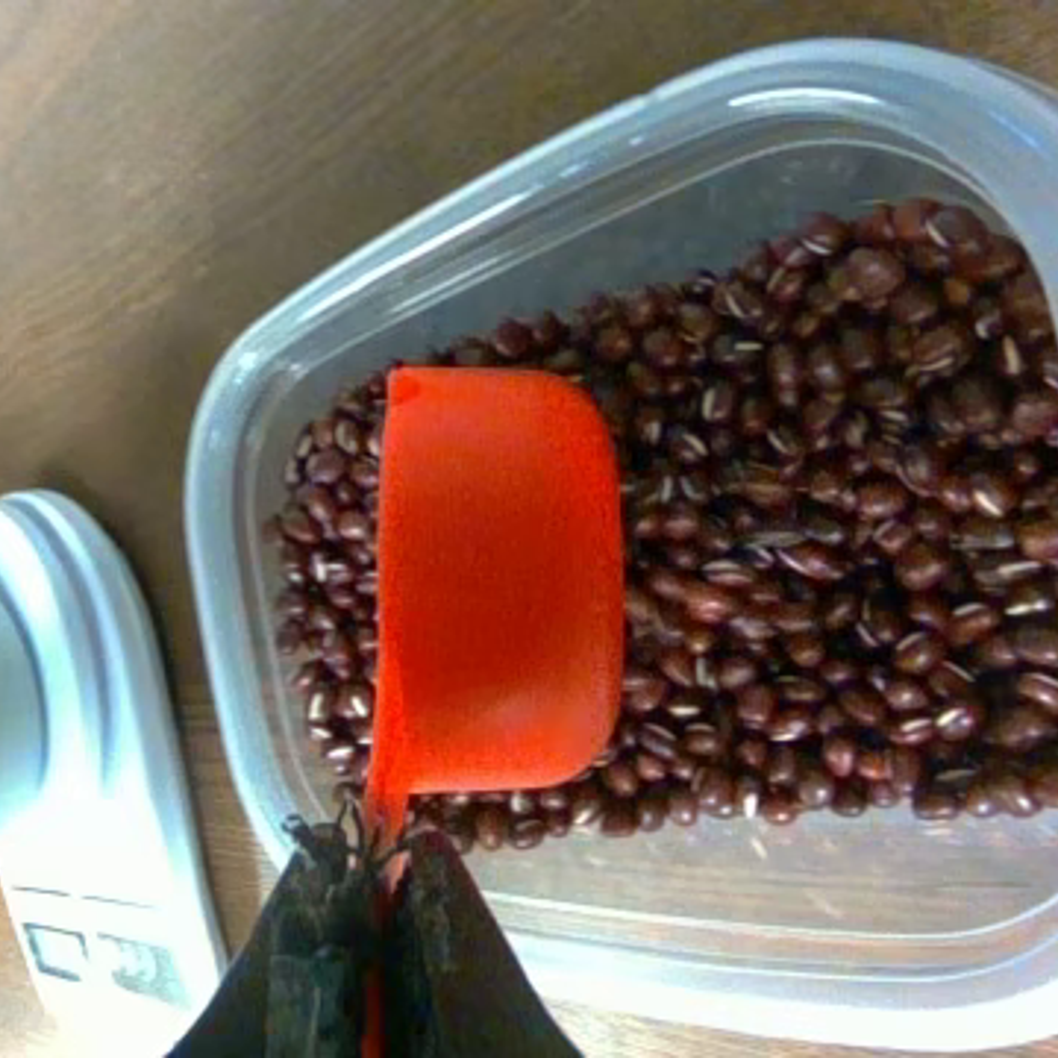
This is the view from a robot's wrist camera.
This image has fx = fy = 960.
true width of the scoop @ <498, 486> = 3.2 cm.
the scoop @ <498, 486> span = 5.7 cm.
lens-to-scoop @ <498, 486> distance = 12.2 cm.
